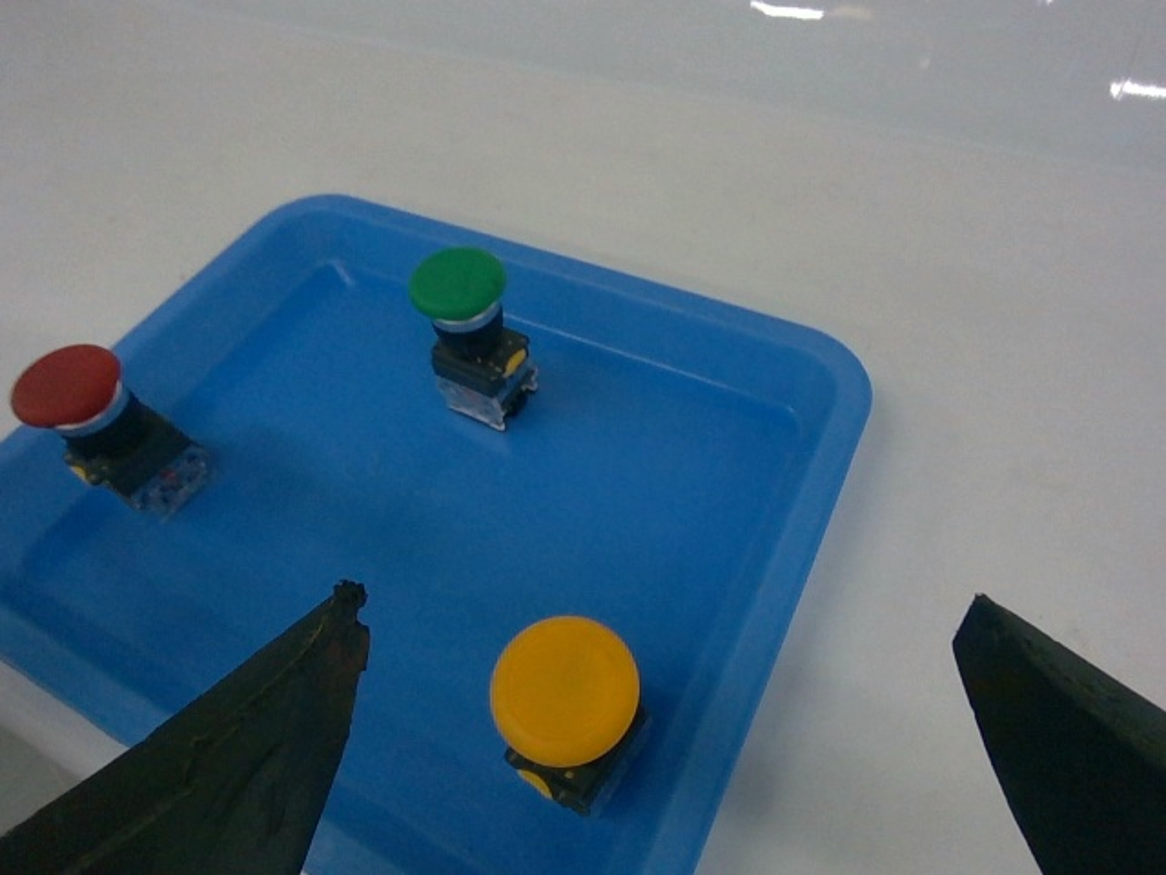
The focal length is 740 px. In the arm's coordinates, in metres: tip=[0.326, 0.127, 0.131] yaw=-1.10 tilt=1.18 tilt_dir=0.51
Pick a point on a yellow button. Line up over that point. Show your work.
Yellow button: at (565, 688)
Spot straight below the gripper: (676, 829)
Offset right in the image ≈ -0.027 m
Offset up in the image ≈ 0.025 m
Image right, in the arm's axes = (cos(yaw), sin(yaw)) = (cos(-1.10), sin(-1.10)) = (0.454, -0.891)
Image up, in the arm's axes = (-sin(yaw), cos(yaw)) = (0.891, 0.454)
Move = offset right × image right + offset up × image up = -0.027 × (0.454, -0.891) + 0.025 × (0.891, 0.454) = (0.010, 0.035) m
New position = tip + move = (0.326, 0.127) + (0.010, 0.035) = (0.336, 0.162) m
Length of the move = √(0.010² + 0.035²) = 0.036 m
Lined up before the move (within 0.02 m)? 0.036 ≥ 0.02, so no
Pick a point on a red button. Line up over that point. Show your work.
Red button: at (66, 387)
Spot straight below the gripper: (676, 829)
Offset right in the image ≈ -0.216 m
Offset up in the image ≈ 0.137 m
Image right, in the arm's axes = (cos(yaw), sin(yaw)) = (cos(-1.10), sin(-1.10)) = (0.454, -0.891)
Image up, in the arm's axes = (-sin(yaw), cos(yaw)) = (0.891, 0.454)
Move = offset right × image right + offset up × image up = -0.216 × (0.454, -0.891) + 0.137 × (0.891, 0.454) = (0.024, 0.255) m
New position = tip + move = (0.326, 0.127) + (0.024, 0.255) = (0.350, 0.382) m
Length of the move = √(0.024² + 0.255²) = 0.256 m
Lined up before the move (within 0.02 m)? 0.256 ≥ 0.02, so no
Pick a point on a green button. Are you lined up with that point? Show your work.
Green button: at (456, 283)
Spot straight below the gripper: (676, 829)
Offset right in the image ≈ -0.076 m
Offset up in the image ≈ 0.180 m
Image right, in the arm's axes = (cos(yaw), sin(yaw)) = (cos(-1.10), sin(-1.10)) = (0.454, -0.891)
Image up, in the arm's axes = (-sin(yaw), cos(yaw)) = (0.891, 0.454)
Move = offset right × image right + offset up × image up = -0.076 × (0.454, -0.891) + 0.180 × (0.891, 0.454) = (0.126, 0.149) m
New position = tip + move = (0.326, 0.127) + (0.126, 0.149) = (0.452, 0.276) m
Length of the move = √(0.126² + 0.149²) = 0.195 m
Lined up (within 0.02 m)? 0.195 ≥ 0.02, so no
